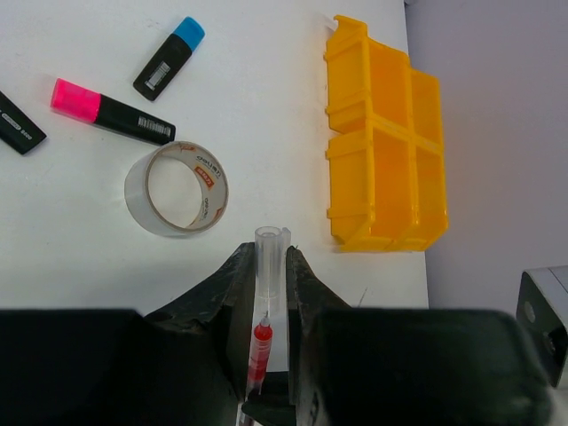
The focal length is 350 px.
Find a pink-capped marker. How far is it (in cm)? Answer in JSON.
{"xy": [74, 101], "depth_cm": 28.1}
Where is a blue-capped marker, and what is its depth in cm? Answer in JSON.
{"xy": [184, 40], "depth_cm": 35.6}
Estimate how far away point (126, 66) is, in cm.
32.9
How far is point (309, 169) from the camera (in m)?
0.493
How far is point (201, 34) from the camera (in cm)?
37.3
